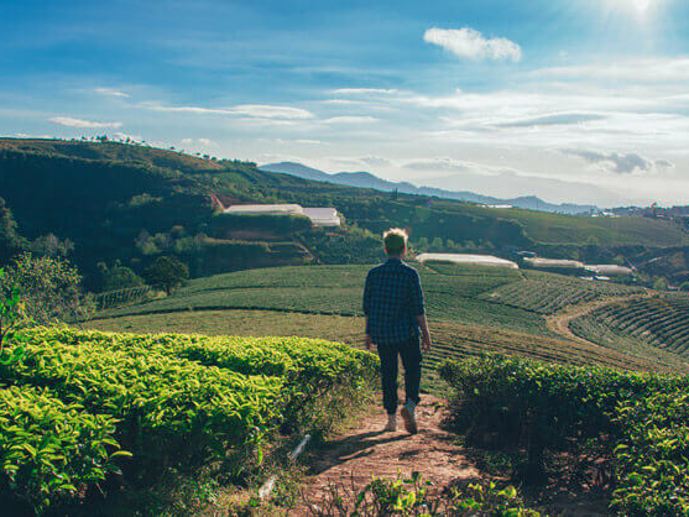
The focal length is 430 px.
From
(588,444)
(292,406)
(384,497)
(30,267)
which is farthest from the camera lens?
(30,267)

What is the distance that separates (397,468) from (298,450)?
3.94 feet

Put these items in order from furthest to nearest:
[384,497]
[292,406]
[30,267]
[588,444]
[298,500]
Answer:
[30,267] → [292,406] → [588,444] → [298,500] → [384,497]

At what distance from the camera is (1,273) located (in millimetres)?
5729

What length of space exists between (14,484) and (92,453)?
542mm

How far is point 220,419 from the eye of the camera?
4.04 meters

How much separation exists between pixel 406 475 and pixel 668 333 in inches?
2052

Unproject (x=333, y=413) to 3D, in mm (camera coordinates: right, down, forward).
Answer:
(-165, 2393, 6683)

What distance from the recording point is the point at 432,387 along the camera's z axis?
566 inches

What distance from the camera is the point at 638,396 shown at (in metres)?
5.58

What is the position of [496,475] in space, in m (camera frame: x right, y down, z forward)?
(1.86, 2.66, 5.25)

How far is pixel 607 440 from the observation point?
202 inches

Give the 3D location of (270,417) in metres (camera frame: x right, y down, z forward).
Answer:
(-0.79, 1.70, 4.65)

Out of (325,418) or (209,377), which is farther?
(325,418)

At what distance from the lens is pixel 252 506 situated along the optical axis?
3.82m

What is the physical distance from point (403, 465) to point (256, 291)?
46.9 metres

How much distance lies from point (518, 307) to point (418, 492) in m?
46.9

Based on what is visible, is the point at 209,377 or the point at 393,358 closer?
the point at 209,377

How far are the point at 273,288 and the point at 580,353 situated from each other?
36.3 meters

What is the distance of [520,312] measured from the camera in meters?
44.4

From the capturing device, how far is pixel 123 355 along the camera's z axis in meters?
5.66

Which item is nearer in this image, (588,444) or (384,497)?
(384,497)

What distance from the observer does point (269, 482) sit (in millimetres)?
4310
